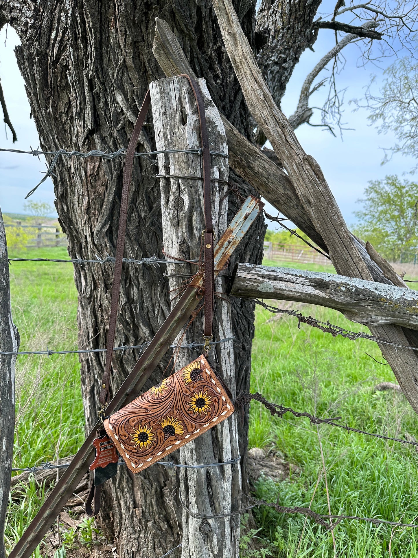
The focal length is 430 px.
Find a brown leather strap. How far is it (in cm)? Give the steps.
Position in the image: (123, 230)
Edges: (101, 412), (193, 80)
Apparent size = √((193 - 101)² + (412 - 80)²) = 345 px
Real size ≈ 57.4 cm
Depth = focal length · real size / apparent size = 430 · 57.4 / 345 = 71.5 cm
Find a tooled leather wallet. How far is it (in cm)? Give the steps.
Position in the image: (169, 415)
Edges: (117, 448), (218, 382)
Apparent size = √((218 - 117)² + (448 - 382)²) = 121 px
Real size ≈ 19.9 cm
Depth = focal length · real size / apparent size = 430 · 19.9 / 121 = 70.7 cm
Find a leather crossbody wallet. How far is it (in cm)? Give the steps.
Position in the image: (182, 387)
Edges: (92, 514), (189, 78)
Apparent size = √((189 - 92)² + (514 - 78)²) = 447 px
Real size ≈ 73.0 cm
Depth = focal length · real size / apparent size = 430 · 73.0 / 447 = 70.2 cm
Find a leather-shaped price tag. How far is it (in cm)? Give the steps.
Position in the image: (104, 459)
Edges: (101, 484), (106, 434)
Apparent size = √((106 - 101)² + (484 - 434)²) = 50 px
Real size ≈ 8.4 cm
Depth = focal length · real size / apparent size = 430 · 8.4 / 50 = 72.2 cm
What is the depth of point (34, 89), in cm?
99.5
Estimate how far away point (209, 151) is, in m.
0.718
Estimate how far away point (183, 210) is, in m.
0.732
